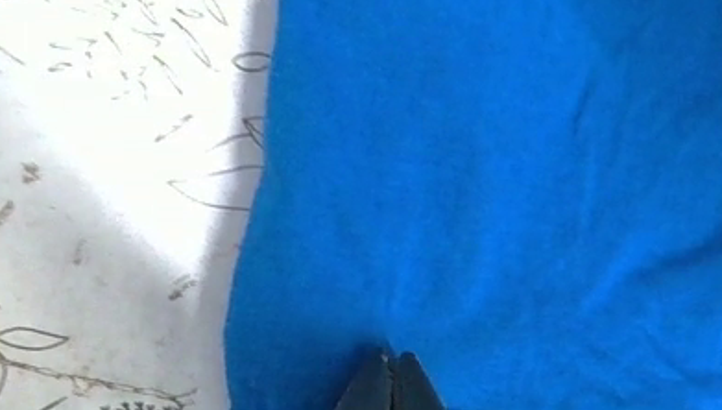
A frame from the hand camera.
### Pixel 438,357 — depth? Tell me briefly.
Measured from the camera, pixel 438,357 is 15.7 cm away.

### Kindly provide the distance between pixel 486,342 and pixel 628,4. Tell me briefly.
Going straight from pixel 486,342 to pixel 628,4 covers 7.9 cm.

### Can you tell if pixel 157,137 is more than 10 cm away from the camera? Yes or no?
Yes.

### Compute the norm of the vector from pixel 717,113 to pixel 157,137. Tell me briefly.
The estimated distance from pixel 157,137 to pixel 717,113 is 12.6 cm.

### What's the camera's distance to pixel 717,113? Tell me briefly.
The estimated depth of pixel 717,113 from the camera is 18.2 cm.

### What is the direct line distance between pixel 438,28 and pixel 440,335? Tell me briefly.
From pixel 438,28 to pixel 440,335 it is 6.0 cm.

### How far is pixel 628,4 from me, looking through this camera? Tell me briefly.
The distance from the camera to pixel 628,4 is 17.2 cm.

